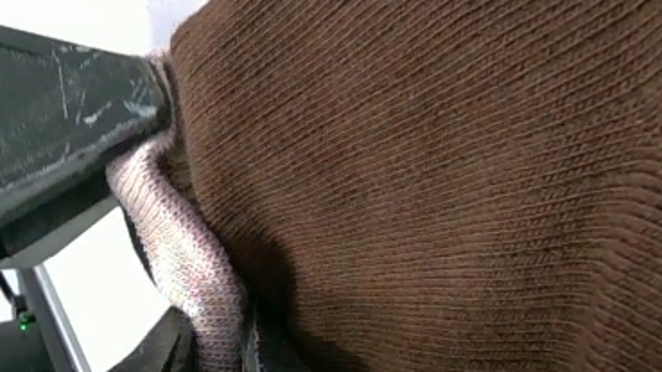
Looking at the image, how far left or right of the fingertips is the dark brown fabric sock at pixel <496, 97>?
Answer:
Right: 0.036 metres
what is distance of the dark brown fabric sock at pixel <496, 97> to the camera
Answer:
Approx. 0.086 metres
